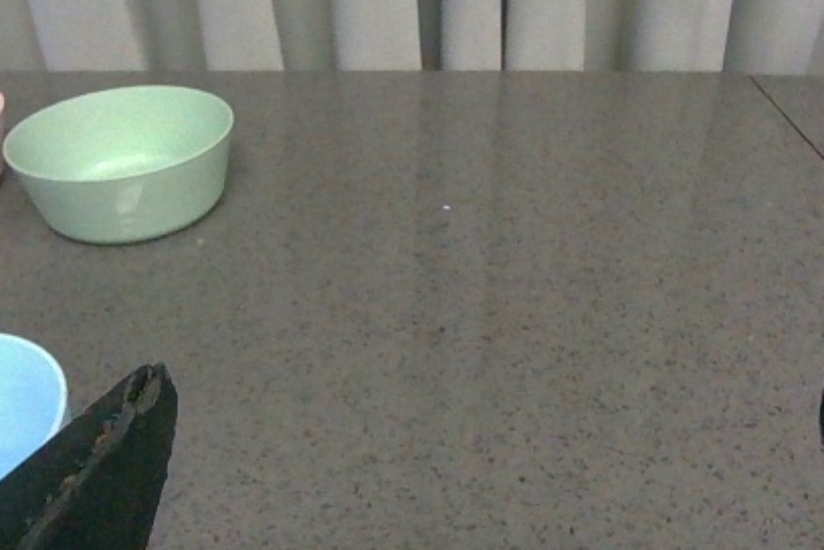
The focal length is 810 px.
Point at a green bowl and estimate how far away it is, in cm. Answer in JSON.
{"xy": [79, 164], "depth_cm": 47.1}
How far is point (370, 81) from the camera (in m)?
0.613
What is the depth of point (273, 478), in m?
0.285
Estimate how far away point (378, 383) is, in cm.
32.6
